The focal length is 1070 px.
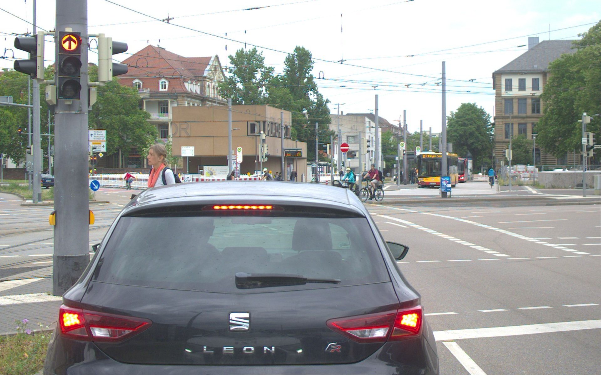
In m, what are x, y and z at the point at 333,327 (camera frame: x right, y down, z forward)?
(0.13, 0.55, 4.09)

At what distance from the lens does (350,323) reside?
13.5ft

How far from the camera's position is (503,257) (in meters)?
20.4

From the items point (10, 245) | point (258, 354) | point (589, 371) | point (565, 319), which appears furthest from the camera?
point (10, 245)

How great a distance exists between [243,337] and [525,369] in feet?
15.9

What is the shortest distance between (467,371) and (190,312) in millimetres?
4492

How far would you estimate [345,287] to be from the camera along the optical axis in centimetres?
448

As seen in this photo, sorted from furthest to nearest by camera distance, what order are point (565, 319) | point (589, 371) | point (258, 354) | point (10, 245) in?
point (10, 245), point (565, 319), point (589, 371), point (258, 354)

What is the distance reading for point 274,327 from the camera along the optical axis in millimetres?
4214

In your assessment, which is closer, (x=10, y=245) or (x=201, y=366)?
(x=201, y=366)

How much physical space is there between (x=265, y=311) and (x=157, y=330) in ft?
1.40

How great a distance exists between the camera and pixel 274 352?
4.18 metres

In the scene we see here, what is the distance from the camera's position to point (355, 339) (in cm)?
424

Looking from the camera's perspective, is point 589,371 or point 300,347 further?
point 589,371

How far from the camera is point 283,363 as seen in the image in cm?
416

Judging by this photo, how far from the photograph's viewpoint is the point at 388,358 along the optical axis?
4339mm

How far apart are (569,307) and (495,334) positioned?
2492 millimetres

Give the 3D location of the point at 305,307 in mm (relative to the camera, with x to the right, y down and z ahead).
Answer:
(28, 492, 4295)

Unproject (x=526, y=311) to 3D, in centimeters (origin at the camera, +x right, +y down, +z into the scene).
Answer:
(257, 144, 1211)

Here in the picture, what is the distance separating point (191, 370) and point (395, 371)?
82cm

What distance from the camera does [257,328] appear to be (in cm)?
418

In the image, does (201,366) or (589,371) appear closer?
(201,366)

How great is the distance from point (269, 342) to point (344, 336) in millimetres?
302
